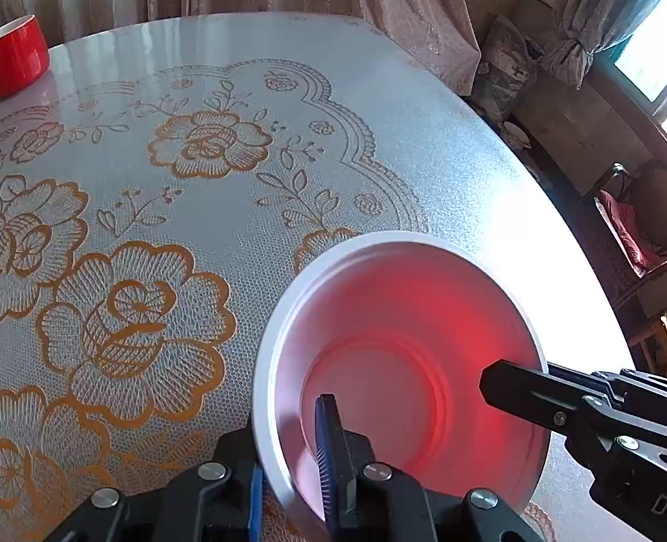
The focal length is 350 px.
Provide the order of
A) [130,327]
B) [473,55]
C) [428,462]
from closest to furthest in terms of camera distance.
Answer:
[428,462], [130,327], [473,55]

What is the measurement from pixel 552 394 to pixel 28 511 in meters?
0.24

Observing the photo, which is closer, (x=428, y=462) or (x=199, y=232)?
(x=428, y=462)

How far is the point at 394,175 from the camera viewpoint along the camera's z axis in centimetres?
26.8

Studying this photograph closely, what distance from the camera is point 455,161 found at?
307mm

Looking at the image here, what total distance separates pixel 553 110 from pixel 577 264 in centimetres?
217.2

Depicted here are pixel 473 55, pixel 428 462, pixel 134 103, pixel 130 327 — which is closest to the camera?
pixel 428 462

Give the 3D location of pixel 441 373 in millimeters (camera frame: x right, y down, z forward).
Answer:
(51, 46, 152)

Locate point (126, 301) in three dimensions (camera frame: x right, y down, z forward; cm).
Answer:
(-11.1, 1.4, 16.4)

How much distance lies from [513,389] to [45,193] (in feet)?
0.99

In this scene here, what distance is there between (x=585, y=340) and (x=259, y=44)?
18.28 inches

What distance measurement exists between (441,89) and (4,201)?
19.03 inches

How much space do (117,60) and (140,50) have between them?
0.03 metres

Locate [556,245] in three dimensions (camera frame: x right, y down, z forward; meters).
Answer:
(0.219, -0.031, 0.290)

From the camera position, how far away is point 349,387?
14.6 cm

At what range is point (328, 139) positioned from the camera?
273 millimetres

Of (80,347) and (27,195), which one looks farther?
(27,195)

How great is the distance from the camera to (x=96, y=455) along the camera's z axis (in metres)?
0.12

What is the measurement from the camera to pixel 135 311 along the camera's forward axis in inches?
6.41

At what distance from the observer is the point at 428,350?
0.15m

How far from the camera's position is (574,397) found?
87 millimetres

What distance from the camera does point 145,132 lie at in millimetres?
234

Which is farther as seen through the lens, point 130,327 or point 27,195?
point 27,195
